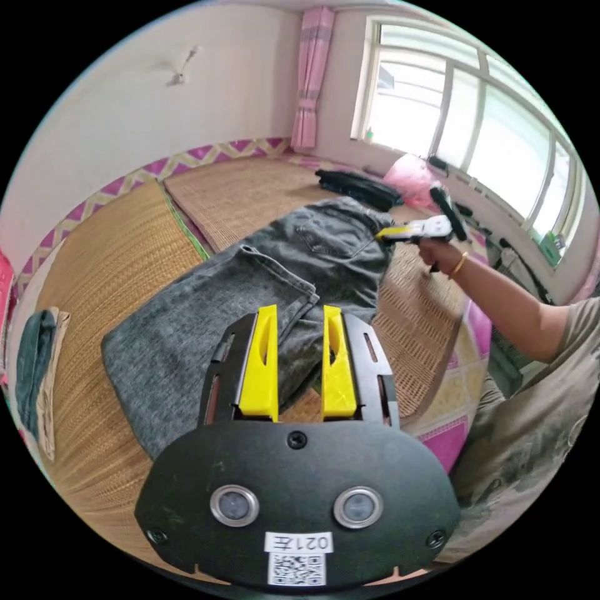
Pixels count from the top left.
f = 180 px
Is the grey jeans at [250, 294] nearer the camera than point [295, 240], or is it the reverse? The grey jeans at [250, 294], it seems.
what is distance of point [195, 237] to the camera Approximately 33.1 cm.
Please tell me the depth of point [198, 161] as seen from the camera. 99.7 cm.
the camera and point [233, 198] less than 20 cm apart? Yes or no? no
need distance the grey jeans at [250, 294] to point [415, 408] Just about 26.3 cm.
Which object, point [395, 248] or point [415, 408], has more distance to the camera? Point [395, 248], I'd say.
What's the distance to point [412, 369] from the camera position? I'd estimate 19.4 cm.
